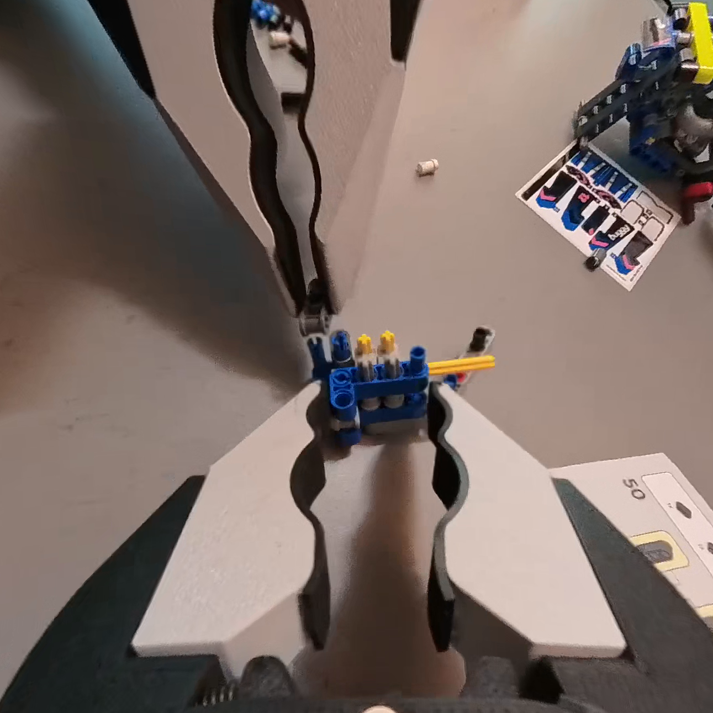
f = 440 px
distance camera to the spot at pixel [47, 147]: 19.6 cm.
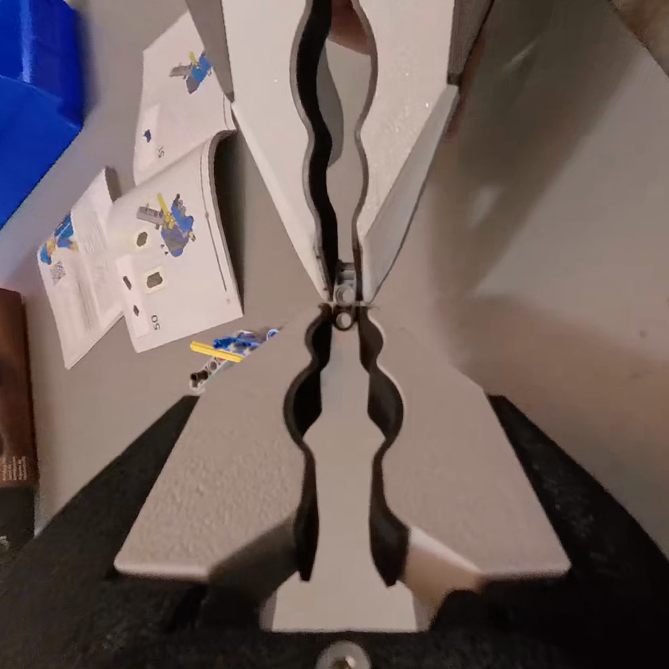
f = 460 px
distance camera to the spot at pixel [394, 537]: 6.9 cm.
